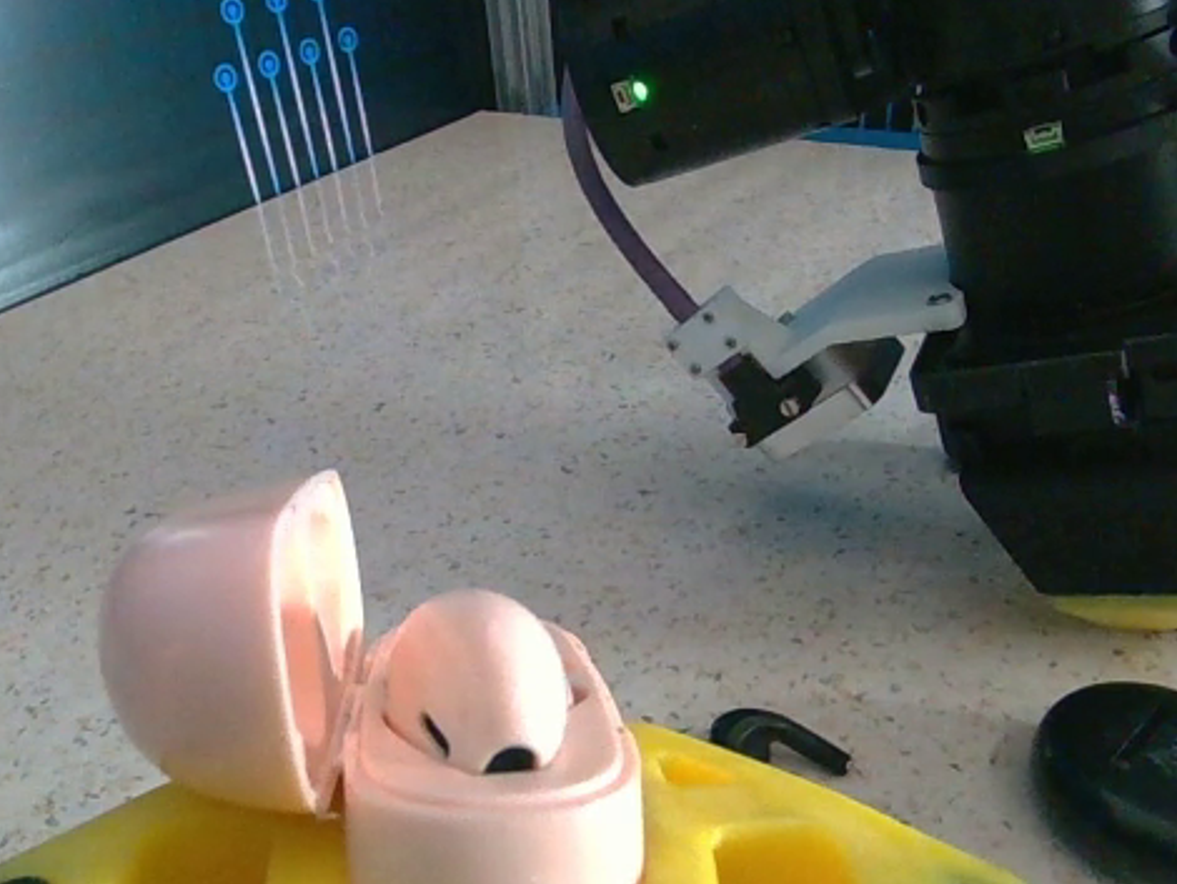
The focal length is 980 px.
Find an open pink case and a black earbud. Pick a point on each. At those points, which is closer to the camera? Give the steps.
Open pink case: at (221, 637), depth ≈ 6.1 cm
Black earbud: at (770, 729), depth ≈ 23.5 cm
Compare the depths: 6.1 < 23.5
Closer: open pink case
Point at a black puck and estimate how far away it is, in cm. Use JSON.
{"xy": [1160, 755], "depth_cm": 20.4}
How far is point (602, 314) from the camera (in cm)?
46.5
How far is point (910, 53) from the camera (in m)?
0.214
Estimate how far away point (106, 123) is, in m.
0.589
